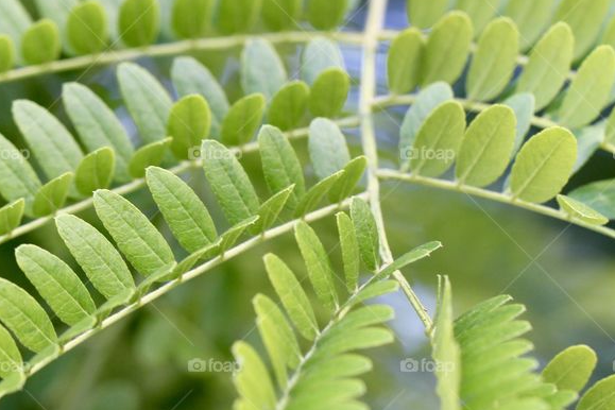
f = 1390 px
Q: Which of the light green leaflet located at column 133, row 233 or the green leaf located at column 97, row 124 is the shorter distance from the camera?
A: The light green leaflet.
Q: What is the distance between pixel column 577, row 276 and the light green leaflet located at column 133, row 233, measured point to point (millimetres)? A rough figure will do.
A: 207 mm.
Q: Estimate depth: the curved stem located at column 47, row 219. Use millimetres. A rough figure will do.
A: 266 mm.
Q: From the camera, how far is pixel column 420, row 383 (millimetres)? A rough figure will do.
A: 407 mm.
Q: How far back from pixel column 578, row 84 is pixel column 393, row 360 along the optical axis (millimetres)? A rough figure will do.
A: 131 mm.
